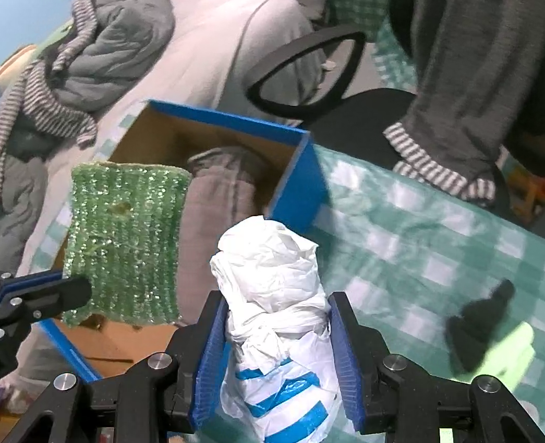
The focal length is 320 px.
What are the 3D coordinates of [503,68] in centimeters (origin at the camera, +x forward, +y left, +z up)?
(37.3, -36.7, 24.4)

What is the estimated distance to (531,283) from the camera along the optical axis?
25.8 cm

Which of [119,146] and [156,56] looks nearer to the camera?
[119,146]

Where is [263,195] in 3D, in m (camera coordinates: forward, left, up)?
(0.385, 0.011, 0.031)

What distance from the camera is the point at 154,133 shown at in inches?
15.34

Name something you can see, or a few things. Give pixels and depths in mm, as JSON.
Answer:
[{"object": "checked tablecloth", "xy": [525, 279], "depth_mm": 262}, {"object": "crumpled white plastic bag", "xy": [276, 331], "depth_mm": 98}]

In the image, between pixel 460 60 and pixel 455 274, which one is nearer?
pixel 455 274

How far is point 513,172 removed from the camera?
693 millimetres

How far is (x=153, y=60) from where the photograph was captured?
3.368 feet

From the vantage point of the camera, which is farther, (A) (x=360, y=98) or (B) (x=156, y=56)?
(B) (x=156, y=56)

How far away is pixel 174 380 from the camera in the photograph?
0.07 metres

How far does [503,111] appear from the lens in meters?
0.41

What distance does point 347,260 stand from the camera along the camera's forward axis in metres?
0.33

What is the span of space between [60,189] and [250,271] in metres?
1.13

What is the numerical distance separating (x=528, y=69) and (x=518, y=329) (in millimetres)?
382

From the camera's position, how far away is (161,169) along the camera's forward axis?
18.8 cm

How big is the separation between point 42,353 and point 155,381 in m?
1.09

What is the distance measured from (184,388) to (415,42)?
25.88 inches
